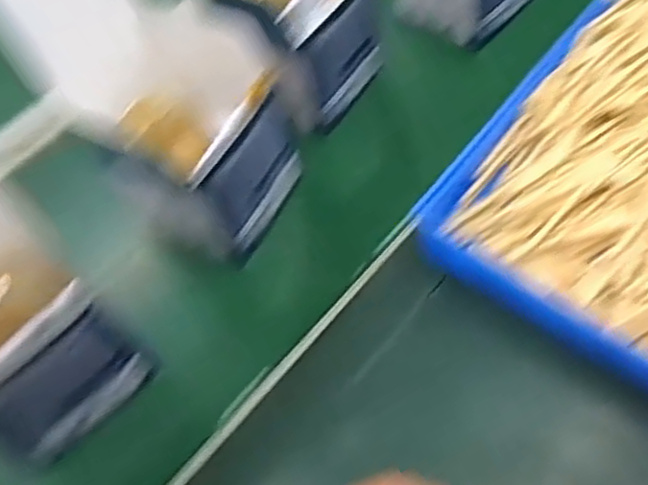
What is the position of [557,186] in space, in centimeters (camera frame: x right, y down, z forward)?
(14.6, -3.5, 41.9)

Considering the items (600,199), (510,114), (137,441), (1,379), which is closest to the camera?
(1,379)

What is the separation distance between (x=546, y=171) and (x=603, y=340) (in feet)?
0.404

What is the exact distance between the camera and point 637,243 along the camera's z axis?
15.13 inches

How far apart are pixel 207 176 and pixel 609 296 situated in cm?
23.2

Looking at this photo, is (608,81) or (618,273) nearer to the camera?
(618,273)

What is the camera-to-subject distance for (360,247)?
55.4cm

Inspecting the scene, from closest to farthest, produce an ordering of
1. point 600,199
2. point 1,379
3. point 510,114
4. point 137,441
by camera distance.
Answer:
1. point 1,379
2. point 600,199
3. point 510,114
4. point 137,441

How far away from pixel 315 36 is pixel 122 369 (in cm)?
23.1

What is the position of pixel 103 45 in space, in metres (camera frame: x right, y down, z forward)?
(-0.118, -0.109, 0.402)

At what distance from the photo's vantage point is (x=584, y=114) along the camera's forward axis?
443mm

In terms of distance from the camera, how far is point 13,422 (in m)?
0.368

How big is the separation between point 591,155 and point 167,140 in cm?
25.8

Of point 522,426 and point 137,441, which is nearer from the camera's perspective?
point 522,426

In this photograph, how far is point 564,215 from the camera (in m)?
0.408

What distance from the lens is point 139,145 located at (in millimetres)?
387

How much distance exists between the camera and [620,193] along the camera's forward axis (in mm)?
407

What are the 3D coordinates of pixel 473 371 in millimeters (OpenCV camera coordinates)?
(87, 73, 393)

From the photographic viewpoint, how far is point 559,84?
45.6cm

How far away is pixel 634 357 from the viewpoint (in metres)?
0.344

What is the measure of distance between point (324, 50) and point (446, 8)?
13.2 centimetres

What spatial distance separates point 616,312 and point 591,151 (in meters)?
0.119

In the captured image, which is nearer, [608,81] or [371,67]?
[608,81]
